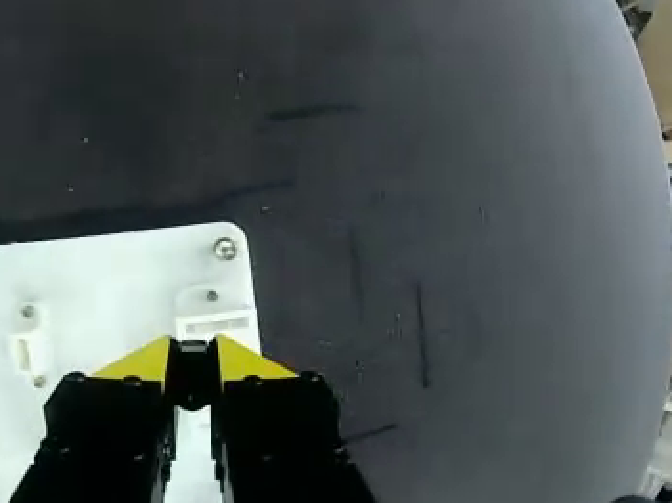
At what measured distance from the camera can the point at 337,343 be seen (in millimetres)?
185

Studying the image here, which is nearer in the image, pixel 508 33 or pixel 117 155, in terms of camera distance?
pixel 117 155

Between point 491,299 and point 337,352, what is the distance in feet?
0.307

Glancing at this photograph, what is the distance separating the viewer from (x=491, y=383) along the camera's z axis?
0.218 meters

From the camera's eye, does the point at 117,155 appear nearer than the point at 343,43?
Yes

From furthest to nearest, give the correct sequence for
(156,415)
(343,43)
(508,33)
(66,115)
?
(508,33), (343,43), (66,115), (156,415)

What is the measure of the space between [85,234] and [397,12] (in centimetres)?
20.2

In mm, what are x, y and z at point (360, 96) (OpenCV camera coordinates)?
(15, -75, 191)

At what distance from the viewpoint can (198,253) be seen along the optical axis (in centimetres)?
15.6

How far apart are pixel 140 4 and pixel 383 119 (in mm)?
135

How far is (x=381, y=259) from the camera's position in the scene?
19.3cm

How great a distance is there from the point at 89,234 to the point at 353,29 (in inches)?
6.56

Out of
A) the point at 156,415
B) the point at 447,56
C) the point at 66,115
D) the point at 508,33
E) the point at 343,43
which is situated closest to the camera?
the point at 156,415

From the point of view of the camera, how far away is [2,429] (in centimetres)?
12.5

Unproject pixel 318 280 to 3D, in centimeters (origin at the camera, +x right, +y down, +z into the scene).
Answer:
(-0.7, 1.3, 18.2)

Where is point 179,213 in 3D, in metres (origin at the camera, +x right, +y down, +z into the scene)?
(-0.066, -0.016, 0.161)

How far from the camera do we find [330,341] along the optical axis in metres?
0.184

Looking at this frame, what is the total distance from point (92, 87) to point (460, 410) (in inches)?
9.94

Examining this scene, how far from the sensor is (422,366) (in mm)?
201

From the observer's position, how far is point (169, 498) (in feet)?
0.495

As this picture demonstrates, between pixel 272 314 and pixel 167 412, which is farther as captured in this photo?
pixel 272 314

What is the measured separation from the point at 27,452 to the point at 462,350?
21.9 cm

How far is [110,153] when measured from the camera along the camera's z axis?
0.494 ft
